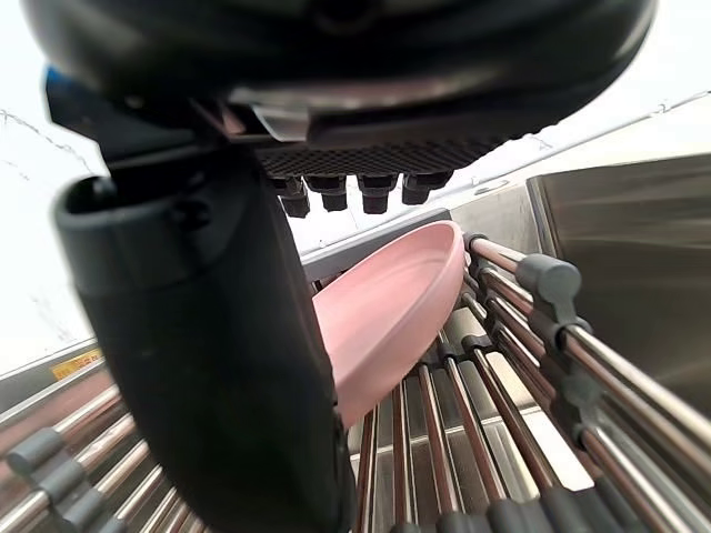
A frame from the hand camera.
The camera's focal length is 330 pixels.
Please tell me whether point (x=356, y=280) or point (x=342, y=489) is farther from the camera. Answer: point (x=356, y=280)
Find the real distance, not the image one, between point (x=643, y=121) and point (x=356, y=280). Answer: 14.6 in
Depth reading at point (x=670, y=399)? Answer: 2.4 in
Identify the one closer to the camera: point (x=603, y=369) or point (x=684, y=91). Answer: point (x=603, y=369)
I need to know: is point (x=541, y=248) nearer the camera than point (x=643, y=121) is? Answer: yes
